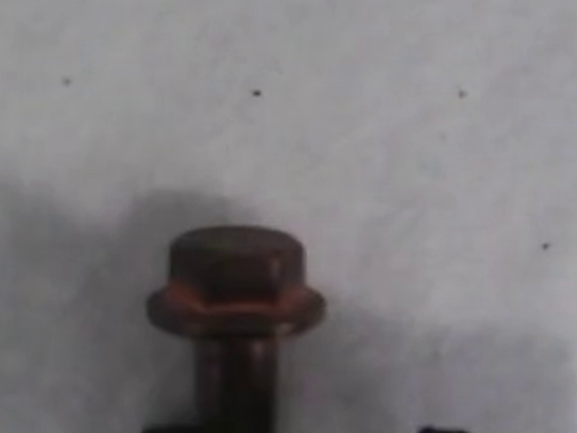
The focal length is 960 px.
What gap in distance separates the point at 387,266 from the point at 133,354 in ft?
0.110

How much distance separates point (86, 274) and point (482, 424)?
0.056m

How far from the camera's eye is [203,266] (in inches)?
4.10

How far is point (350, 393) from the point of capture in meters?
0.123

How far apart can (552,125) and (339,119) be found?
0.028 metres

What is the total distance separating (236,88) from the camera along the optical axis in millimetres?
114

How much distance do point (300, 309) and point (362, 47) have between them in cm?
3.3

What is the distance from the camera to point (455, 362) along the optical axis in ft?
0.410

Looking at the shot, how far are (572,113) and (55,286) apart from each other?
0.223 ft

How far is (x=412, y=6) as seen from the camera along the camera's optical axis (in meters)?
0.117

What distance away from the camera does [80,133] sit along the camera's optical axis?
111 millimetres

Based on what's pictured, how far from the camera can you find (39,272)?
0.370 feet

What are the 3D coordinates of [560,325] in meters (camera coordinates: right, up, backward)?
(0.036, -0.014, -0.127)

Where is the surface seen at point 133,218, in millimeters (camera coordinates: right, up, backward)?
(-18, 0, -114)

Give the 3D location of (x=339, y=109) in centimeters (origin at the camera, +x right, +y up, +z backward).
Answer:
(0.6, 1.3, -11.7)

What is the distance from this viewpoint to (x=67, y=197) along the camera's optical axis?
11.2 centimetres

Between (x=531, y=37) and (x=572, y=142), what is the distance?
0.015 metres

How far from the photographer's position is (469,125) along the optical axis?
12.1 cm
